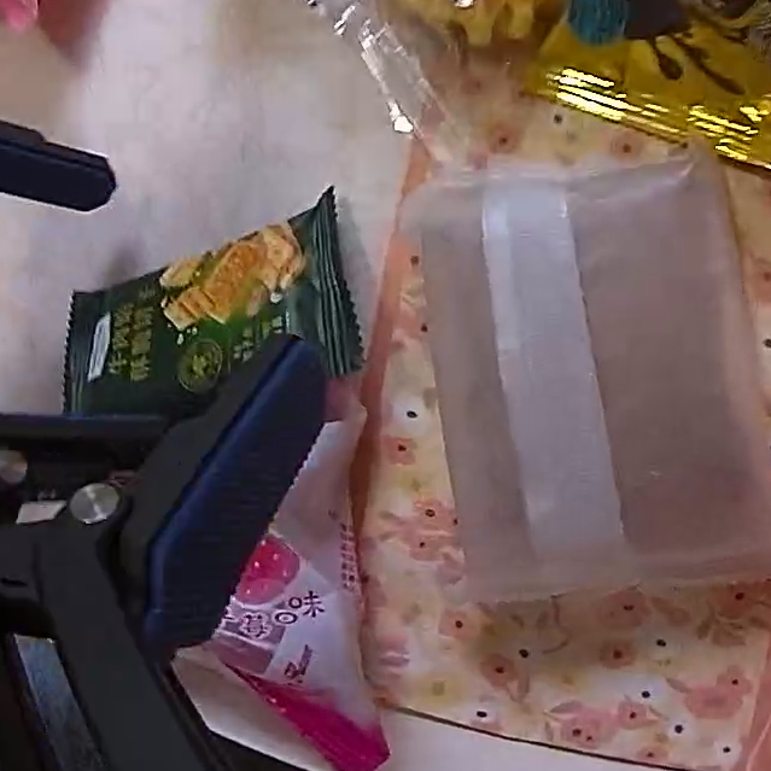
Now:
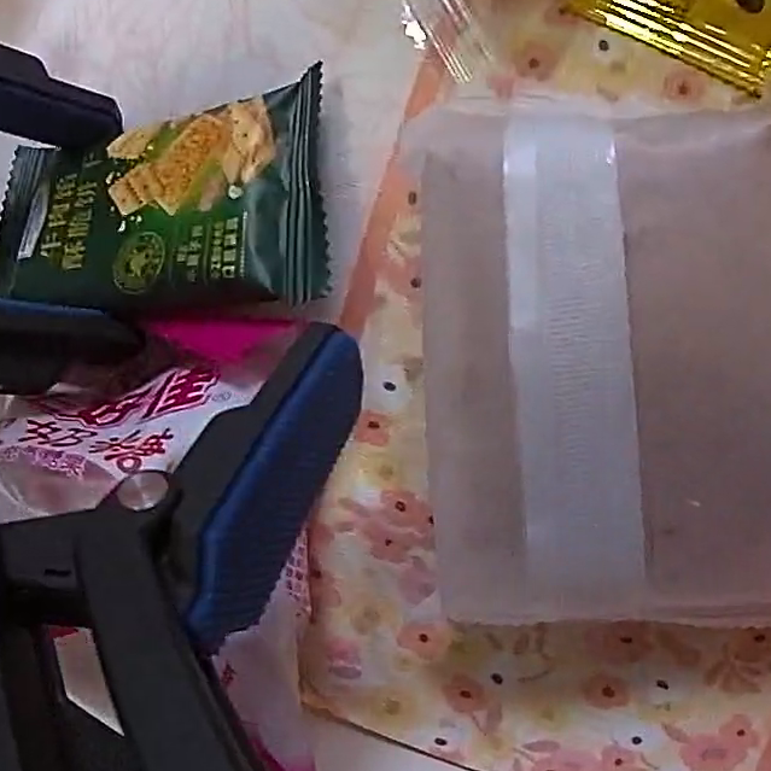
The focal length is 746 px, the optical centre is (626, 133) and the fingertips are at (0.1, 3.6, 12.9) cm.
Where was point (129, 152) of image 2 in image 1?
[180, 280]
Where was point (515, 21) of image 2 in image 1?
[485, 105]
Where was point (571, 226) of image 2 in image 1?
[539, 268]
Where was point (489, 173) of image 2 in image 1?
[471, 232]
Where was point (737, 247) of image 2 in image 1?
[673, 272]
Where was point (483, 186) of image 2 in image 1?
[468, 243]
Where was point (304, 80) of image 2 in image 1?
[320, 203]
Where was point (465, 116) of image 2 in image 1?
[449, 189]
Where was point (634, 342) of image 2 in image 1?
[596, 354]
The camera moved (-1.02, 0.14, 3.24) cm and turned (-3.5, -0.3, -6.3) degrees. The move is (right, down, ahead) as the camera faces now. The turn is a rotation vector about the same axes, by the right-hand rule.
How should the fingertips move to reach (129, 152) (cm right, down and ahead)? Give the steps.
In image 1: (180, 280)
Lens distortion: too large to triangulate
Estimated depth ≈ 12.4 cm
Right of the camera ≈ -9.9 cm
Down from the camera ≈ 0.4 cm
From the fingertips = (right, down, depth) - fingertips = (-9.9, 0.4, 12.4) - (0.1, 3.6, 12.9) = (-10.0, -3.2, -0.5) cm
Would closing now pinch that exact spot? no
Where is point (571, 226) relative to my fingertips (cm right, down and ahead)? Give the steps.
In image 1: (539, 268)
Lens distortion: small
With the camera's turn undone = (539, 268) rotated by (3.5, 0.3, 6.3) degrees = (532, 211)
Shift in x = 532 - 571 = -39 px
Pixels from centre = 532 - 626 = -94 px
Depth = (focal length · move right - pixels from centre · move ahead) / shift = (746 · (-1.02) - (-94) · 3.24) / (-39) = (-760.92 - (-304.56)) / (-39) = -456.36 / (-39) = 11.7 cm
Right of the camera = (x - centre x) · depth / focal length = (571 - 626) · 11.7 / 746 = -0.9 cm
Down from the camera = (y - centre y) · depth / focal length = (226 - 133) · 11.7 / 746 = 1.5 cm
From the fingertips = (right, down, depth) - fingertips = (-0.9, 1.5, 11.7) - (0.1, 3.6, 12.9) = (-1.0, -2.1, -1.2) cm
Would closing now pinch that exact spot? no
